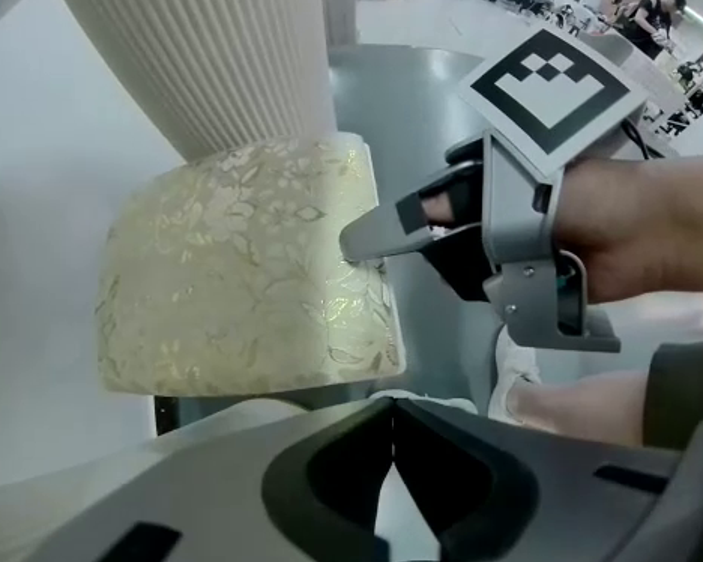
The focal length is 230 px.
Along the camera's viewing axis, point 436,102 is 75.8 centimetres out.
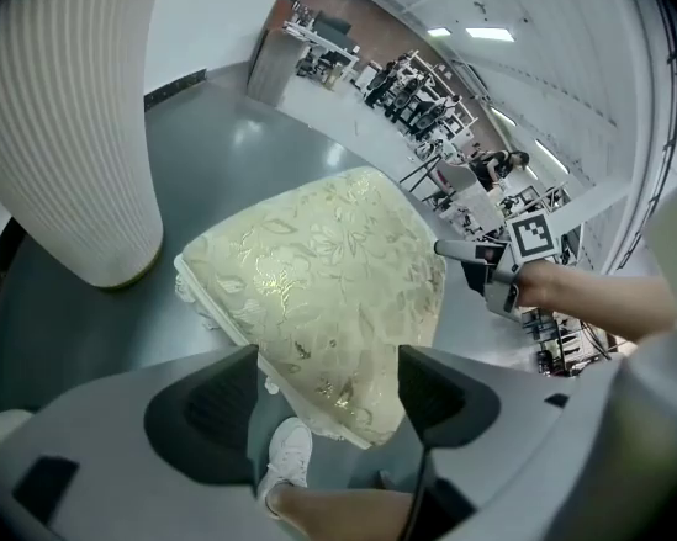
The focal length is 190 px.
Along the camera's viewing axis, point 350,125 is 236.6 centimetres out.
